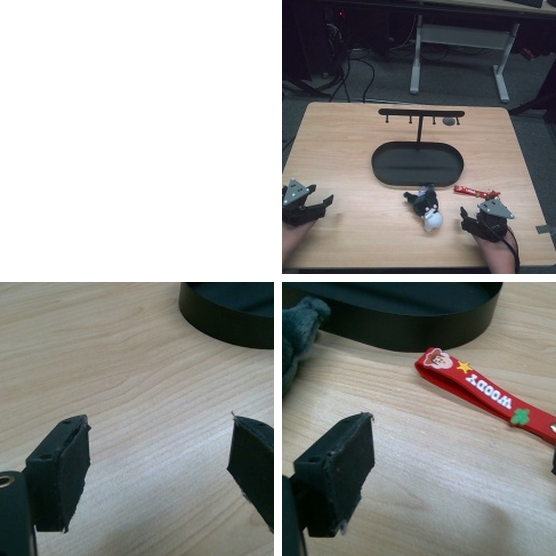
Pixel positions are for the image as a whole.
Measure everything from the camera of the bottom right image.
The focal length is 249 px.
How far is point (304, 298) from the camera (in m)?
0.156
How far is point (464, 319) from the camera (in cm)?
17.4
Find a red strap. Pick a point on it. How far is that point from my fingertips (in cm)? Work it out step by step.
Where the fingertips would meet: pixel (463, 433), depth ≈ 11.2 cm
Red strap: pixel (484, 394), depth ≈ 15.4 cm
Forward = object depth − fingertip depth = 15.4 − 11.2 = 4.2 cm
Right of the fingertips ≈ 1.7 cm
Down from the fingertips ≈ -2.2 cm
Distance = √(forward² + right² + down²) = √(4.2² + 1.7² + (-2.2)²) = 5.0 cm
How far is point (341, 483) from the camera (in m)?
0.070
